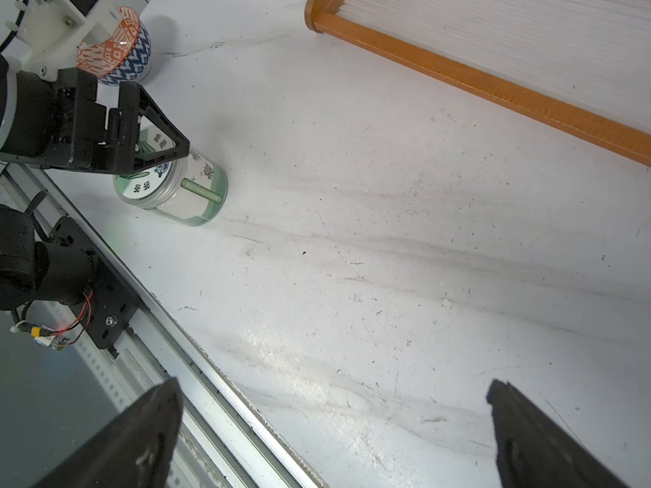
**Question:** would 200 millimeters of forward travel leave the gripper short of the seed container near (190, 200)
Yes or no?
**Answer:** Yes

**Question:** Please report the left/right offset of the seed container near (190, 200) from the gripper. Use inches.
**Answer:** 6.2 inches left

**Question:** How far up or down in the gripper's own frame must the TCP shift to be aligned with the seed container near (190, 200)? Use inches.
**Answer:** 2.0 inches down

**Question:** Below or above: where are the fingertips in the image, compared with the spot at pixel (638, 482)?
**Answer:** Above

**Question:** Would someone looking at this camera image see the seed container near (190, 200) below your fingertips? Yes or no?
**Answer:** No

